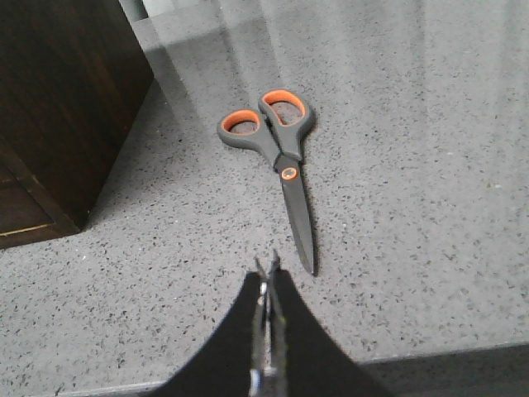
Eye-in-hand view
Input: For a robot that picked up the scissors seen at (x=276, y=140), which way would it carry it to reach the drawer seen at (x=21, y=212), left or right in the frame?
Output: left
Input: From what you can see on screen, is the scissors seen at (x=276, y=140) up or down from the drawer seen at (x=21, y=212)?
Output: up
